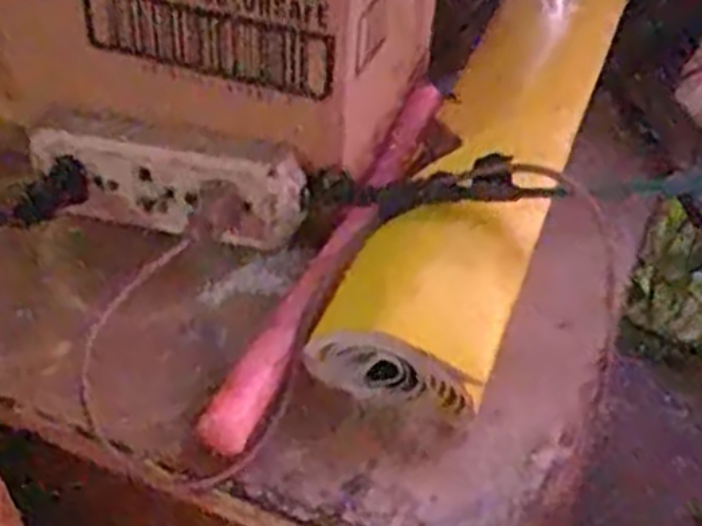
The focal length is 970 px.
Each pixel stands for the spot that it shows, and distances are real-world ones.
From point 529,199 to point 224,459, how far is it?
181mm

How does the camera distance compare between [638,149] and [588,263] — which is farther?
[638,149]

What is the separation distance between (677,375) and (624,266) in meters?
0.059

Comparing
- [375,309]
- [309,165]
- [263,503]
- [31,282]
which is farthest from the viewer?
[31,282]

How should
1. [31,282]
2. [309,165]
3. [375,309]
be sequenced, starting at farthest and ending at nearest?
[31,282]
[309,165]
[375,309]

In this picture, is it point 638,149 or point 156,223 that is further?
point 638,149

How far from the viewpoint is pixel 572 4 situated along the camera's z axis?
0.629 meters

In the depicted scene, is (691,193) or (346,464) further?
(691,193)

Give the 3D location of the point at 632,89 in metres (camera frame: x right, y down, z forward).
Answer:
(0.165, -0.102, 0.578)

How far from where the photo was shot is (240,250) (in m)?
0.466

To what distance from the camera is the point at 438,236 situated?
1.404 feet

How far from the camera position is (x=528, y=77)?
544mm

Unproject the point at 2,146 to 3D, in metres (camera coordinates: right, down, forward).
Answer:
(-0.172, -0.057, 0.473)

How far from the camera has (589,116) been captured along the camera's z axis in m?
0.554

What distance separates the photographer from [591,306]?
475 millimetres

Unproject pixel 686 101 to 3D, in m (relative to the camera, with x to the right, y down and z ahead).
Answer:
(0.196, -0.095, 0.578)

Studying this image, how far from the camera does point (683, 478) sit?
49.0 centimetres

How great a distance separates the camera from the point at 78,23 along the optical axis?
44.5 cm

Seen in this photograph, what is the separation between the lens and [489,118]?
0.510 m

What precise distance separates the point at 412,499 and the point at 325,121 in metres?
0.174

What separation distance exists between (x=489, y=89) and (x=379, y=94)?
0.069 metres

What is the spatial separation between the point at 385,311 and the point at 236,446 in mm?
85

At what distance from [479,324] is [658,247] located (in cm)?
13.3
